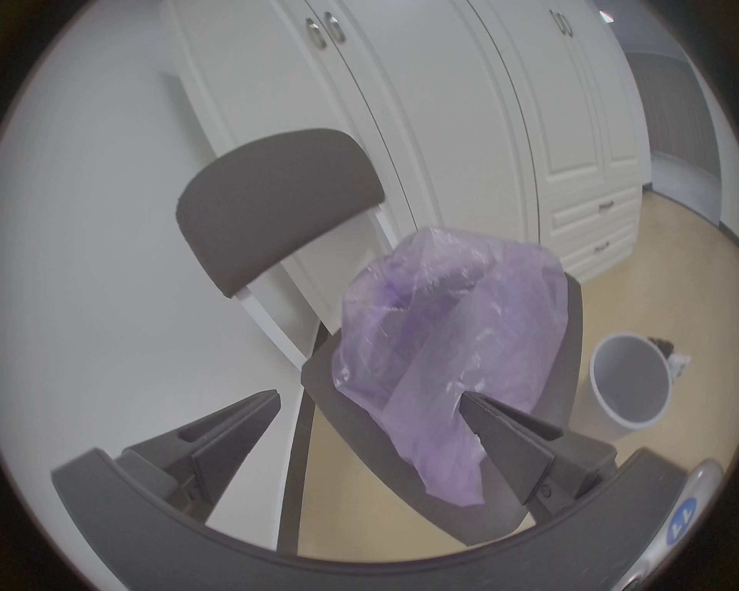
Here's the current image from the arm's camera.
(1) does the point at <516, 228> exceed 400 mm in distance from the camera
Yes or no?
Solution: yes
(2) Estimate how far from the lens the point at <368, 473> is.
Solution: 482 mm
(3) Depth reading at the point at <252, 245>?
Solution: 267 mm
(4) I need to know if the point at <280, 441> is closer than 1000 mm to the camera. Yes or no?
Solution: yes
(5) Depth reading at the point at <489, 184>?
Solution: 442 mm
